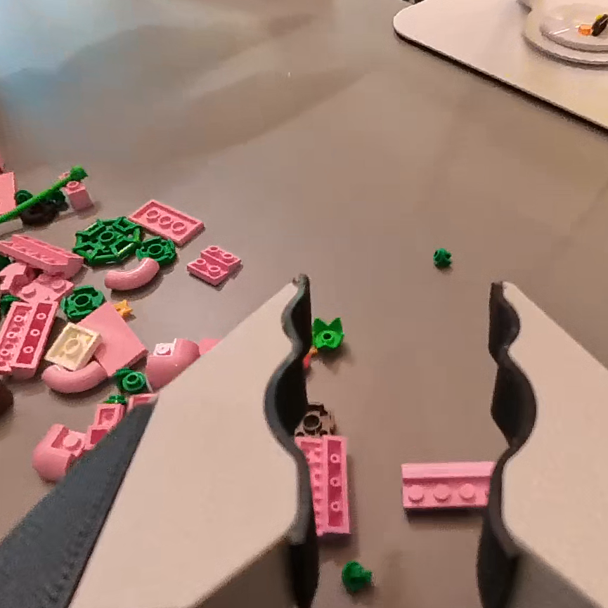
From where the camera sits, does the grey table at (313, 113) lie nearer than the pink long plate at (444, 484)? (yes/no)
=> no
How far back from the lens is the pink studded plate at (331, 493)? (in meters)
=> ~0.177m
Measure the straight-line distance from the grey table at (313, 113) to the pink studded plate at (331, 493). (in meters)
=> ~0.230m
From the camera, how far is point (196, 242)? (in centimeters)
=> ~27.1cm
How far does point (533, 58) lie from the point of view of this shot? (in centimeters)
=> ~34.7cm
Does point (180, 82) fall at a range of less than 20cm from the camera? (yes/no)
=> no
